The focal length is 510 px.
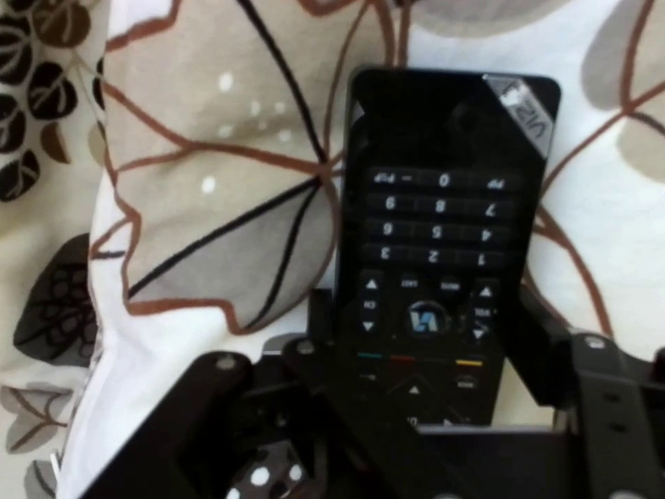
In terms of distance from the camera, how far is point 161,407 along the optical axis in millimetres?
101

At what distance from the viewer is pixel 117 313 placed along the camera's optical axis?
146 mm

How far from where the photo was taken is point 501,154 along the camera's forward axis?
131 mm

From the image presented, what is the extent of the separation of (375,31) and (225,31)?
36 mm

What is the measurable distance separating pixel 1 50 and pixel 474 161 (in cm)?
13.9

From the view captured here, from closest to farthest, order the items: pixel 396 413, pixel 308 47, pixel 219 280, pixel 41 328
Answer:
1. pixel 396 413
2. pixel 308 47
3. pixel 219 280
4. pixel 41 328

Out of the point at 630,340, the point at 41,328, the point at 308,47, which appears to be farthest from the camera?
the point at 41,328

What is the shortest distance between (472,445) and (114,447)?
107 millimetres

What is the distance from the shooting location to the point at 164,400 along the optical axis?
10.3 cm

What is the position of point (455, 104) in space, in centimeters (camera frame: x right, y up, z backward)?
(3.0, 3.6, -12.6)

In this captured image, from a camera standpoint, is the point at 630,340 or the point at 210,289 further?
the point at 630,340

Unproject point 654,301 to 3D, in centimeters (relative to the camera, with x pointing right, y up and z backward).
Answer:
(10.3, -1.7, -16.5)

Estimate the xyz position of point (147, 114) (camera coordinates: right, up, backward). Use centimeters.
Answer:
(-4.6, 3.3, -12.6)

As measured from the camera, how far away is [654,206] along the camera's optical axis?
5.99 inches

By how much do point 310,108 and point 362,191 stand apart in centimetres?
2.5

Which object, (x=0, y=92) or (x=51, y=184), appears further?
(x=51, y=184)

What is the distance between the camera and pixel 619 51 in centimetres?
13.1

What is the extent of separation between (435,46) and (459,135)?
0.89 inches

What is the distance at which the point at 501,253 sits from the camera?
14.0 centimetres

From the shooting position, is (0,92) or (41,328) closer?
(0,92)

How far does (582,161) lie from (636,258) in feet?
0.128

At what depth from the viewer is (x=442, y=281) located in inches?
5.56

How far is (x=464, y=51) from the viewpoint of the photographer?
12.7 cm
